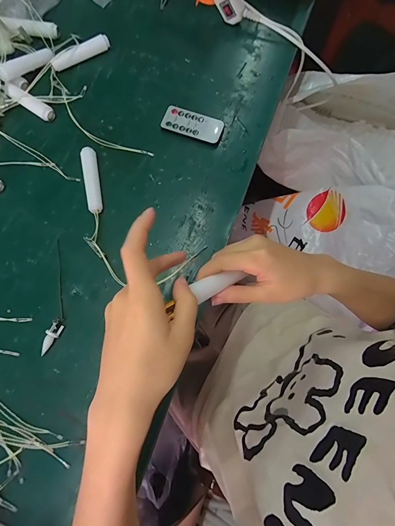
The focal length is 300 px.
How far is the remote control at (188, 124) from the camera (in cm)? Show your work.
Edges: (164, 115), (222, 134)
Physical size across the view: about 8.5 cm
Size in pixels = sqrt((222 - 164)^2 + (134 - 115)^2) = 61 px
Depth = focal length * physical size / size in pixels = 300 * 8.5 / 61 = 41.8 cm
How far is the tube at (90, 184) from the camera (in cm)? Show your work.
Edges: (87, 146), (96, 213)
Physical size across the view: about 8.9 cm
Size in pixels = sqrt((96 - 87)^2 + (213 - 146)^2) = 68 px
Depth = focal length * physical size / size in pixels = 300 * 8.9 / 68 = 39.3 cm
